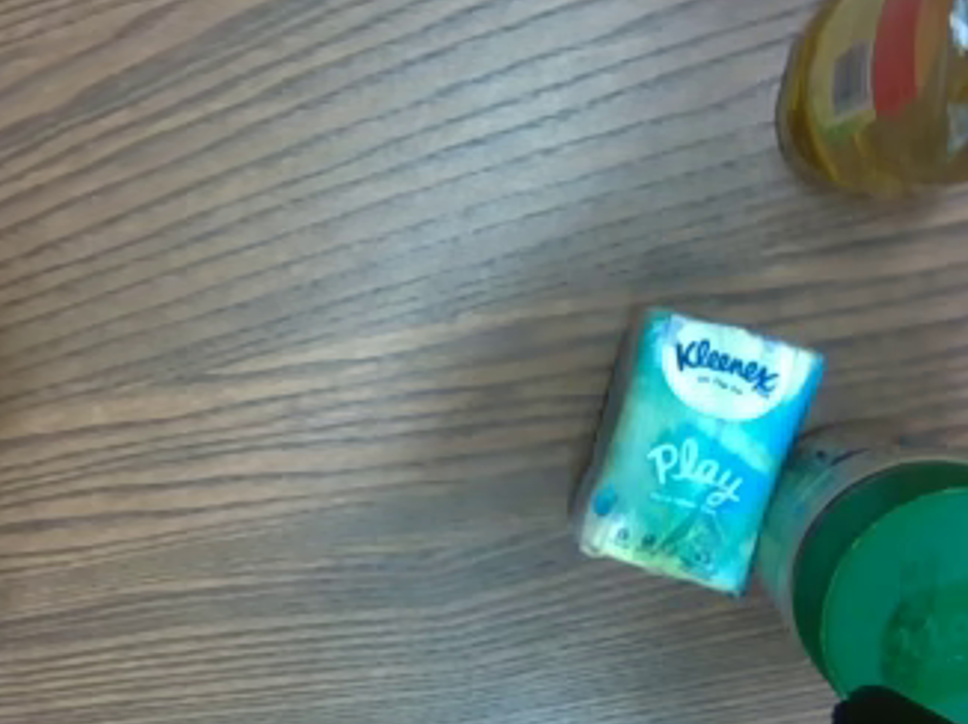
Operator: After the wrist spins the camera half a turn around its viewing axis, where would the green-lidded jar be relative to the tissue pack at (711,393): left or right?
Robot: left
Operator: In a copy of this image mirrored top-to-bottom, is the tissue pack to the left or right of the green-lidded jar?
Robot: left
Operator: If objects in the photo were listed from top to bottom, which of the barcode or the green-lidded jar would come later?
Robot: the green-lidded jar
